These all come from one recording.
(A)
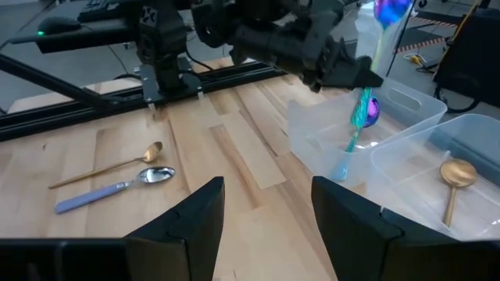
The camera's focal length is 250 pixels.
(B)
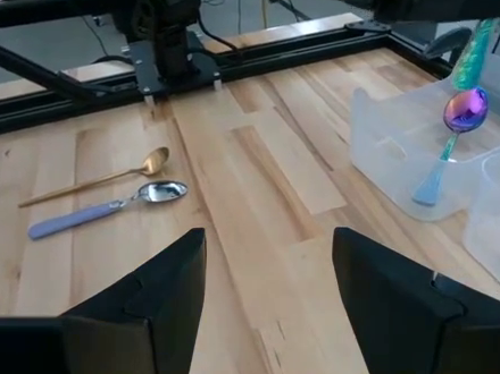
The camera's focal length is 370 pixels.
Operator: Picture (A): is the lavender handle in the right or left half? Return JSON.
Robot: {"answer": "left"}
